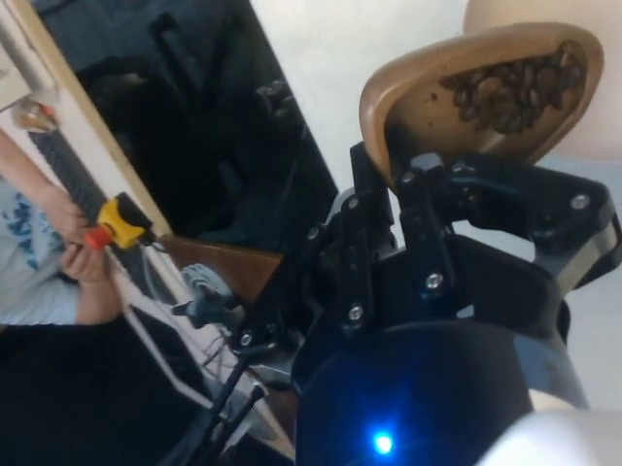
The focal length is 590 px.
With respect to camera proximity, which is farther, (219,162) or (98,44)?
(98,44)

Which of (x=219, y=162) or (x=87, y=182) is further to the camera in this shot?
(x=219, y=162)

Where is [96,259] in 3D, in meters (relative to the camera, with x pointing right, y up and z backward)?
(-0.496, -0.038, -1.360)

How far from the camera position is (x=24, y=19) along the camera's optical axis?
858 millimetres

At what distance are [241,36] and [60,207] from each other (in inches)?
27.15

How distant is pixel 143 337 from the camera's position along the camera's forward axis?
168.4 centimetres

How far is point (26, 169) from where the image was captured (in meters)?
1.292

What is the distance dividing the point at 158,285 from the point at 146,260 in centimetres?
6.6

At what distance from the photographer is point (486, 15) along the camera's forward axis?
0.293 meters

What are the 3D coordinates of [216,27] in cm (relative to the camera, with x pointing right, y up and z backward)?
(-27.1, 60.4, -166.5)

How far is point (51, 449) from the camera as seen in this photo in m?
2.162

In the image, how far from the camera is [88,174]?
1119 millimetres

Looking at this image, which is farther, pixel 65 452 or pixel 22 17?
pixel 65 452

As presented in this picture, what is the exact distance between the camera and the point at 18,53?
0.912 meters

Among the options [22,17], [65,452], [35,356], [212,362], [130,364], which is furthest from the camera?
[35,356]

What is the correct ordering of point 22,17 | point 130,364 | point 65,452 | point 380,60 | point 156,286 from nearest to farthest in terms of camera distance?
point 380,60 < point 22,17 < point 156,286 < point 65,452 < point 130,364

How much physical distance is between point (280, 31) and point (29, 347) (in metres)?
2.651

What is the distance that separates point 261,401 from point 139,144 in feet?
2.366

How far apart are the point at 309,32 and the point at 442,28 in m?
0.116

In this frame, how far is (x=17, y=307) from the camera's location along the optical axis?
155.5 cm

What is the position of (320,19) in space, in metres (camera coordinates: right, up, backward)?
(0.005, 0.161, -0.429)

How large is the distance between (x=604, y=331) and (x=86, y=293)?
4.336 ft

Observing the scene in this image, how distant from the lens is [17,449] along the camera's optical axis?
86.19 inches
